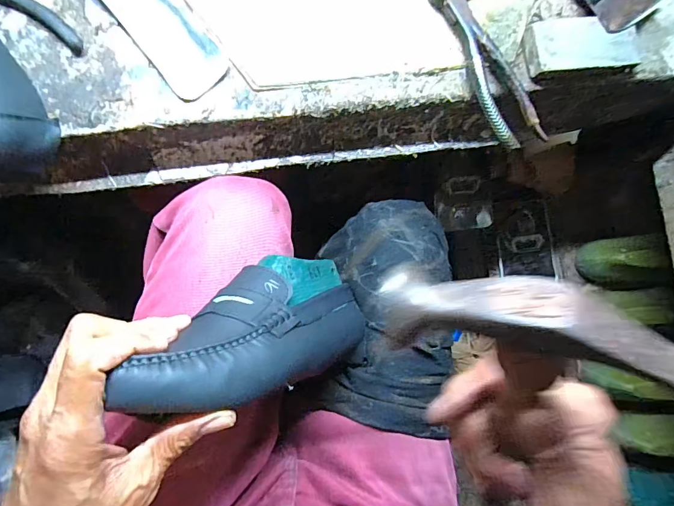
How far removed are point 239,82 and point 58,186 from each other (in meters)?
0.190

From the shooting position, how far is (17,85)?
31.1 cm

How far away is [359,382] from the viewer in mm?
420

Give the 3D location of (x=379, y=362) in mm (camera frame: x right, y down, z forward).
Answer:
(41, 107, 416)

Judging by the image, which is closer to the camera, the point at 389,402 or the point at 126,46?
the point at 126,46

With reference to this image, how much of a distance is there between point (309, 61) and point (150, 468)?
32.7 centimetres

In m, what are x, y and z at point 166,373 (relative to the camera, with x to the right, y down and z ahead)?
(-0.097, 0.068, 0.237)

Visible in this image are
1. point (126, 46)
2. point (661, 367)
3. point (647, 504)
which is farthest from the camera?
point (647, 504)

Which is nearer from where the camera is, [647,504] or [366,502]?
[366,502]

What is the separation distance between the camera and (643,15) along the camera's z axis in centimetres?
40.2

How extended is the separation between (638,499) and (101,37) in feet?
3.279

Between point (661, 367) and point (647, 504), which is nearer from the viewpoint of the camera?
point (661, 367)

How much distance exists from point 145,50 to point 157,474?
0.318 meters

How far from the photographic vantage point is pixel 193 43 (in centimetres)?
34.5

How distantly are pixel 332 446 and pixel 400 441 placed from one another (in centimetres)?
6.8

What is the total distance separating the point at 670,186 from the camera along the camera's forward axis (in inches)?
21.81

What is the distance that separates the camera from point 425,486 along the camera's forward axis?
40.9 centimetres

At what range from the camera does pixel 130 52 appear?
0.339 meters

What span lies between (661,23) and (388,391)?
0.461m

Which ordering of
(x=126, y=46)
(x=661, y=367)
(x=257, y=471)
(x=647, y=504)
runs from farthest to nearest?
(x=647, y=504) > (x=257, y=471) > (x=126, y=46) > (x=661, y=367)

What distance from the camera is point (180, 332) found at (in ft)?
0.964

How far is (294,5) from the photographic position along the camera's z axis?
0.363m

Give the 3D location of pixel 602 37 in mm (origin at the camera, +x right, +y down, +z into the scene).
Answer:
(251, -204, 392)
